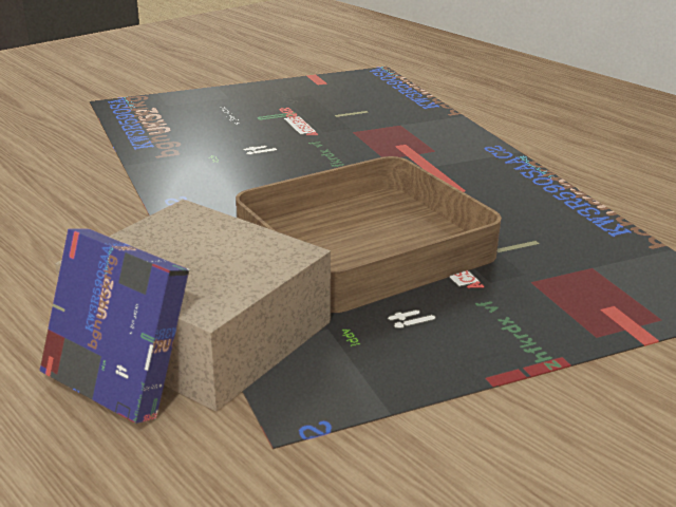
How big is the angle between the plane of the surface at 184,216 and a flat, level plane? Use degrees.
0°.
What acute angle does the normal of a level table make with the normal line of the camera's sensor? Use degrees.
61°.
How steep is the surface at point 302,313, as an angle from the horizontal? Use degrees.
90°.
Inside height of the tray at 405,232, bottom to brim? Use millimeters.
27 millimetres.
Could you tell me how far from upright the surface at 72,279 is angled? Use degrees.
24°.
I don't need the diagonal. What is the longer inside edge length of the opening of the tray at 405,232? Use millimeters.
144 millimetres.
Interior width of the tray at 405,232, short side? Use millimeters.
129 millimetres.
